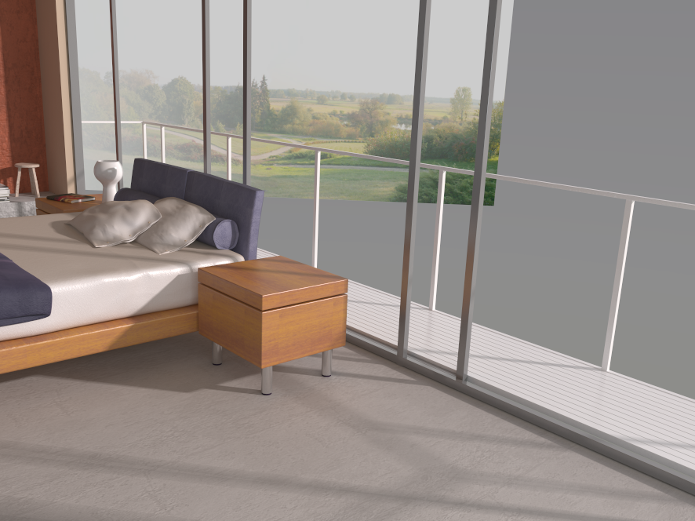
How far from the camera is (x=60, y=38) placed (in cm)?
712

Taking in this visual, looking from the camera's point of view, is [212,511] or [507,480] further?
[507,480]

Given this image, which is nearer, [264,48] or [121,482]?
[121,482]

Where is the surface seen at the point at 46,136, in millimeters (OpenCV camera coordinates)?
(-3292, -1351, 7737)

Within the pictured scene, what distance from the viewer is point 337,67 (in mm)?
23576

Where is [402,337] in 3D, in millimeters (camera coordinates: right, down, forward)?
(322, 445, 4029)

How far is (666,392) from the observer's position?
3.66 meters

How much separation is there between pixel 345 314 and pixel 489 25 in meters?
1.65

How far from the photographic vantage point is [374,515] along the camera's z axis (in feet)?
8.63

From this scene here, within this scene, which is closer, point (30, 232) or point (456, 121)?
point (30, 232)

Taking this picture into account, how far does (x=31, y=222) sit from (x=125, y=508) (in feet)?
9.29

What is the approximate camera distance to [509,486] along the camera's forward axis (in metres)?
2.86

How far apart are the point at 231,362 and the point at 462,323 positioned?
4.43 feet

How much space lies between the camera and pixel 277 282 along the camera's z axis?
12.0 feet

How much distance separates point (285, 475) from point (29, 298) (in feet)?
4.99

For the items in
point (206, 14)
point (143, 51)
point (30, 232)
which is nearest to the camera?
point (30, 232)

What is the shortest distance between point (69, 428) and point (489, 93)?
2.54 metres

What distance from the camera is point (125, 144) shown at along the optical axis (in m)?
24.0

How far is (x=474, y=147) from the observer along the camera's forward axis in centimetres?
2435

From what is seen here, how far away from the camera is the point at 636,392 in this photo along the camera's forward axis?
365 cm

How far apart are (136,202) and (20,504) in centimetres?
228

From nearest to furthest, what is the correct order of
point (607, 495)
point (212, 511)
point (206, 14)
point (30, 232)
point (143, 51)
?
point (212, 511)
point (607, 495)
point (30, 232)
point (206, 14)
point (143, 51)

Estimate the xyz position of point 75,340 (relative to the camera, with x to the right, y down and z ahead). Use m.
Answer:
(-1.37, 0.41, 3.53)
